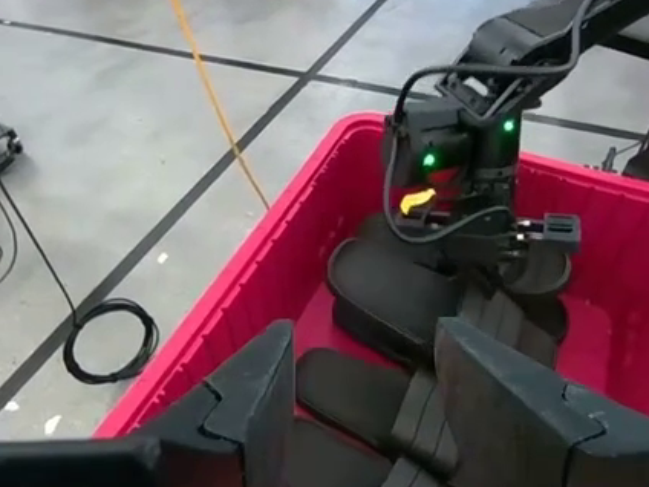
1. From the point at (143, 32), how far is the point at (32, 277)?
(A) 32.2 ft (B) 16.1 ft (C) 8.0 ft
(C)
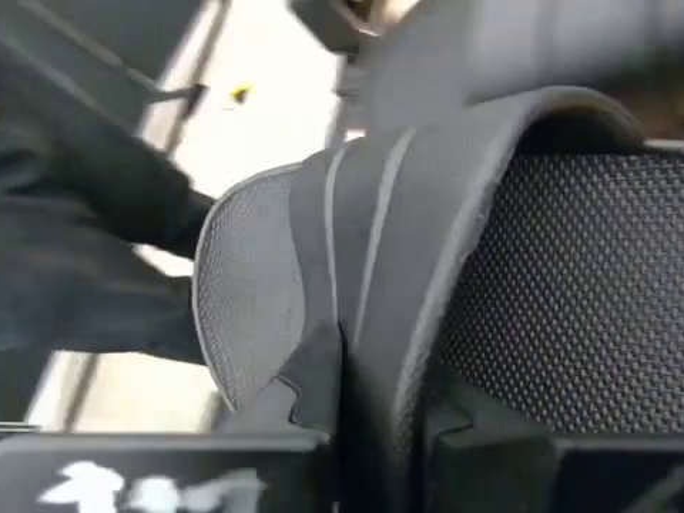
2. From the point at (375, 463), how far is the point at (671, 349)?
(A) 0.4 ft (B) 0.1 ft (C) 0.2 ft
(C)
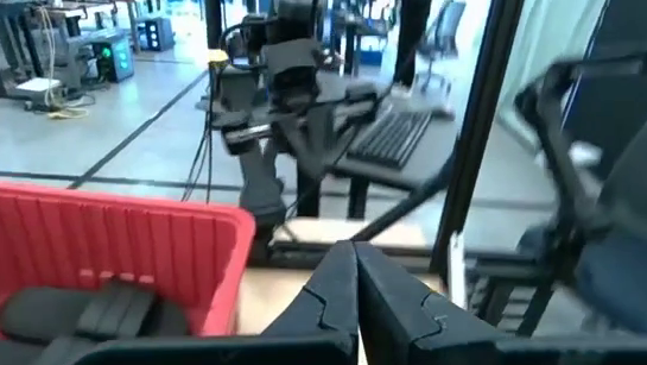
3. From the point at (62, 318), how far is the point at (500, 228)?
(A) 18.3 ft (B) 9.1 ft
(B)
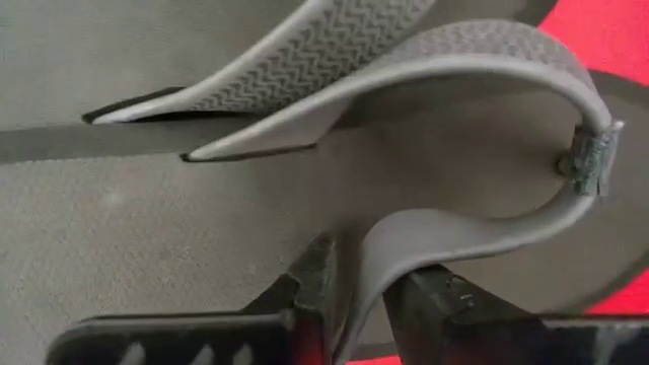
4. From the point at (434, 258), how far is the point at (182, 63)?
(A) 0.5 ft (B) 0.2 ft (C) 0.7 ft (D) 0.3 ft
(D)
